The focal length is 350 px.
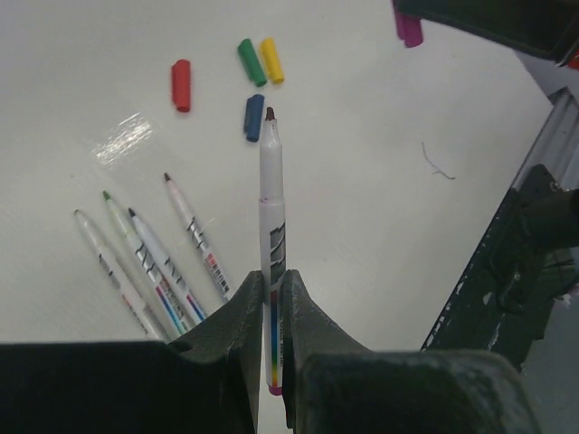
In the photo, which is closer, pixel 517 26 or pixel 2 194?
pixel 517 26

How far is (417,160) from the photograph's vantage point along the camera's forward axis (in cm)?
38.1

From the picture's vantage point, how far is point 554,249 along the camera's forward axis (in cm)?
40.5

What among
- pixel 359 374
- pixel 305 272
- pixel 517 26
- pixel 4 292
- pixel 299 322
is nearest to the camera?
pixel 359 374

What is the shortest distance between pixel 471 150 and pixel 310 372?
1.506 ft

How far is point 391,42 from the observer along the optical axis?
40.8 cm

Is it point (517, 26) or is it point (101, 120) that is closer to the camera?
point (517, 26)

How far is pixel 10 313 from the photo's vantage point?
200mm

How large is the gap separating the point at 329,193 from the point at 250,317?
9.14 inches

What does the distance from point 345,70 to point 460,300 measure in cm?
26.7

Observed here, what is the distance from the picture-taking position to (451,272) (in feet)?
1.203

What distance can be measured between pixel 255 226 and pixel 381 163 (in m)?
0.155

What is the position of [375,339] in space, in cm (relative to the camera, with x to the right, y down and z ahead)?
(7.1, 10.4, 30.6)

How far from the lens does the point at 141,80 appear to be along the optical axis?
0.876ft

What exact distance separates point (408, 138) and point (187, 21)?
9.67 inches

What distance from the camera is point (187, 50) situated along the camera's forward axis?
29.0 cm

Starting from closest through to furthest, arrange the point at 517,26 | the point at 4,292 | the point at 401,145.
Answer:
the point at 517,26
the point at 4,292
the point at 401,145

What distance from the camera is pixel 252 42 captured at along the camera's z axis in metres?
0.321

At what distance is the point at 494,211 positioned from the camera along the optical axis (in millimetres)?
422

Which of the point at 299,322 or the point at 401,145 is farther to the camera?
the point at 401,145

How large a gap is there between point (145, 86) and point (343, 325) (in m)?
0.248

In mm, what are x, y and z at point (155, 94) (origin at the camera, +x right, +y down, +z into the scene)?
(-107, -97, 269)

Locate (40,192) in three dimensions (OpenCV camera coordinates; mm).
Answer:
(-161, -18, 221)
